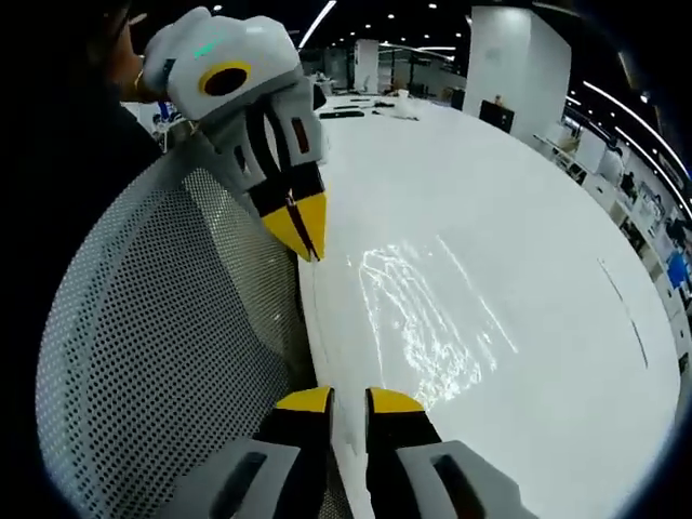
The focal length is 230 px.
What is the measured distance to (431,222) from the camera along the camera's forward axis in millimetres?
292

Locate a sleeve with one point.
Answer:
[65, 120]

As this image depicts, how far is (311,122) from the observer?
4.75 inches

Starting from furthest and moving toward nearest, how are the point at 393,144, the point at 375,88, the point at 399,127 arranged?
the point at 375,88
the point at 399,127
the point at 393,144

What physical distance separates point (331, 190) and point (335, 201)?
0.109 feet

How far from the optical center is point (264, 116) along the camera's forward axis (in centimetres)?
12.2

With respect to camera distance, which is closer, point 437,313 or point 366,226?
point 437,313

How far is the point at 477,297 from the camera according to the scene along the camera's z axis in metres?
0.216

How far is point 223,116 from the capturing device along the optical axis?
0.105m

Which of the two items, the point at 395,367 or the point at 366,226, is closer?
the point at 395,367

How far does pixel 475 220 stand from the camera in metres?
0.301

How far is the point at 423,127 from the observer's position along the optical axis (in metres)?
0.644

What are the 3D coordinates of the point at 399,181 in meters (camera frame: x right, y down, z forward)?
(0.091, -0.166, 0.363)

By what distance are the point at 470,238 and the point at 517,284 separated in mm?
90

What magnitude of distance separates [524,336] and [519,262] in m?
0.118

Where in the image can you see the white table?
[561, 249]

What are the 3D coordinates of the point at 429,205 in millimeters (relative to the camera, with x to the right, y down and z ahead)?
(125, -107, 317)

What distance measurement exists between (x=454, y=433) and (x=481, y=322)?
11.2cm

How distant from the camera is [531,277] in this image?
233mm
